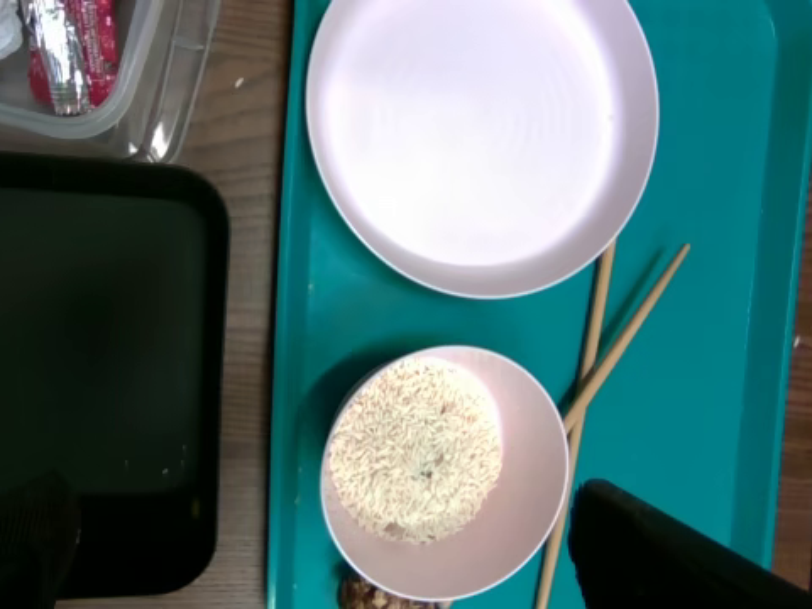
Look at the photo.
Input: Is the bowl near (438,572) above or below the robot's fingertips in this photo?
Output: below
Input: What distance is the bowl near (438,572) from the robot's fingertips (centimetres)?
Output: approximately 20.4 cm
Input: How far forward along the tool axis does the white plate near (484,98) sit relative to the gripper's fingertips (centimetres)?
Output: approximately 23.4 cm
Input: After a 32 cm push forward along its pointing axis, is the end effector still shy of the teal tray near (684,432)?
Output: no
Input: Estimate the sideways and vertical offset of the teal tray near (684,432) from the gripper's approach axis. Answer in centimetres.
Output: right by 21.5 cm / down by 14.0 cm
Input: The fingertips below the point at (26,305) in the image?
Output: yes
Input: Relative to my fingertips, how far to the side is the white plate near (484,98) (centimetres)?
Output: right by 8.3 cm
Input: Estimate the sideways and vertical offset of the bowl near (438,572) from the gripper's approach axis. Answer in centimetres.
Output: right by 5.5 cm / down by 16.2 cm
